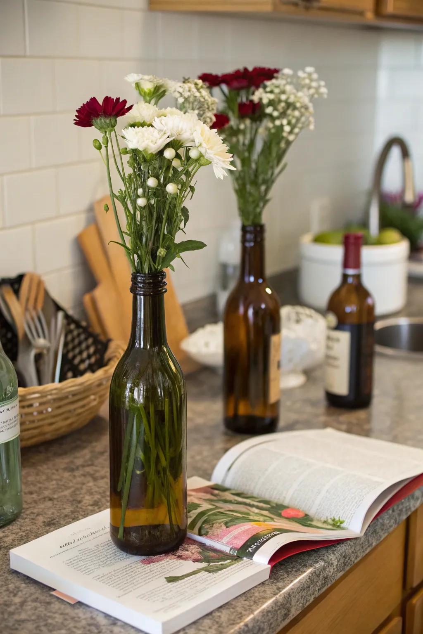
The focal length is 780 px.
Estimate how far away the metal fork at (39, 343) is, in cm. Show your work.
Opposite edges: (32, 314), (42, 382)
Physical size ≈ 11.3 cm
Size in pixels = √((42 - 32)² + (382 - 314)²) = 69 px
Distance = focal length · physical size / size in pixels = 780 · 11.3 / 69 = 127.7 cm
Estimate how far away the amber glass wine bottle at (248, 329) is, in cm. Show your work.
Opposite edges: (252, 225), (250, 434)
Physical size ≈ 33.7 cm
Size in pixels = √((252 - 250)² + (434 - 225)²) = 209 px
Distance = focal length · physical size / size in pixels = 780 · 33.7 / 209 = 125.8 cm
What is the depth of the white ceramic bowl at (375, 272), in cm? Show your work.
Opposite edges: (299, 275), (407, 275)
Physical size ≈ 27.4 cm
Size in pixels = 407 - 299 = 108 px
Distance = focal length · physical size / size in pixels = 780 · 27.4 / 108 = 197.9 cm
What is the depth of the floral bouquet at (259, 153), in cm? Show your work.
Opposite edges: (258, 67), (258, 224)
Physical size ≈ 24.4 cm
Size in pixels = 224 - 67 = 157 px
Distance = focal length · physical size / size in pixels = 780 · 24.4 / 157 = 121.2 cm
